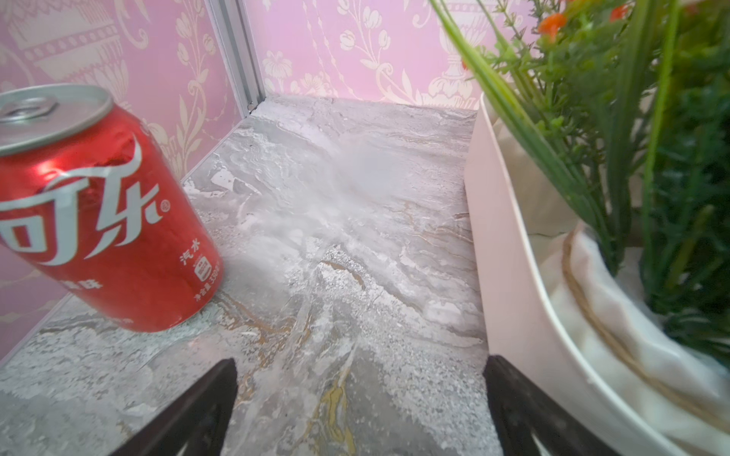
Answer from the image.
How far is point x=494, y=369 from where the picture was taken?
A: 90 mm B: 62 mm
A
How far is point x=362, y=90 from where the picture was taken?
A: 745 mm B: 414 mm C: 230 mm D: 128 mm
B
How far is point x=586, y=48 from where the picture was taken?
A: 53 mm B: 84 mm C: 34 mm
B
How far is point x=647, y=67 from where the picture was taken?
A: 63 mm B: 238 mm C: 463 mm D: 122 mm
A
